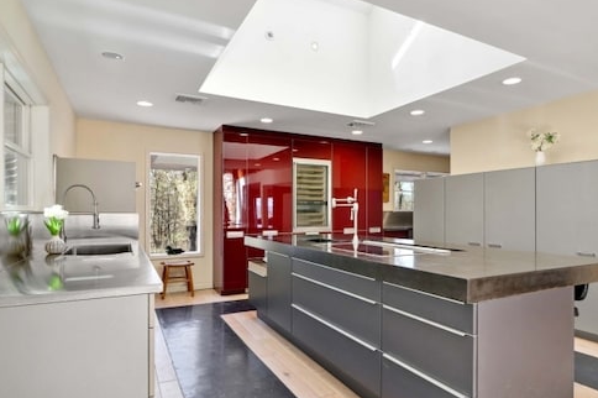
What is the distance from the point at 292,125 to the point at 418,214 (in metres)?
2.27

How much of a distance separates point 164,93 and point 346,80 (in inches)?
89.7

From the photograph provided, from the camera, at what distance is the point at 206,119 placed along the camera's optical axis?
5261 mm

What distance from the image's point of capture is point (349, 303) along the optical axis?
241cm

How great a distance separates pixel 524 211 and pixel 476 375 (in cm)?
303

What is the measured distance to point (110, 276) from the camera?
63.8 inches

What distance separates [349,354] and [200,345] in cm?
168

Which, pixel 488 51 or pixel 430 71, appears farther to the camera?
pixel 430 71

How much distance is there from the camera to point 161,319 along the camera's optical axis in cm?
435

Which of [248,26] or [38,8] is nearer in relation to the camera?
[38,8]

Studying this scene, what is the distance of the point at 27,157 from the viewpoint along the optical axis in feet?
10.3

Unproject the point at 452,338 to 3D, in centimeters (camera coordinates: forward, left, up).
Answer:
(158, -68, -62)

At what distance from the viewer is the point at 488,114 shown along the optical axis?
478cm

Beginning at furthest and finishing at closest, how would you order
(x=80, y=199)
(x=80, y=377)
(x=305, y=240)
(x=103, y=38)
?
(x=80, y=199) > (x=305, y=240) > (x=103, y=38) > (x=80, y=377)

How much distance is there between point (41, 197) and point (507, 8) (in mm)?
3818

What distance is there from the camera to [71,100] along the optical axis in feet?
14.9

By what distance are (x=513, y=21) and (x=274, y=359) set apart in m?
3.11

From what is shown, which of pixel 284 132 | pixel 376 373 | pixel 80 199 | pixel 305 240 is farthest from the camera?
pixel 284 132

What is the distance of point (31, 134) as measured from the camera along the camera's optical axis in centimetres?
327

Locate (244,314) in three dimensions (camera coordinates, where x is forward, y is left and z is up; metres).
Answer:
(4.52, 0.66, -1.41)

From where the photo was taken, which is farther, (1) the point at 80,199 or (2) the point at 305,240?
(1) the point at 80,199

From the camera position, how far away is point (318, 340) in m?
2.78

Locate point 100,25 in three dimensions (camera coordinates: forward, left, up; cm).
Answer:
(276, 137, 120)
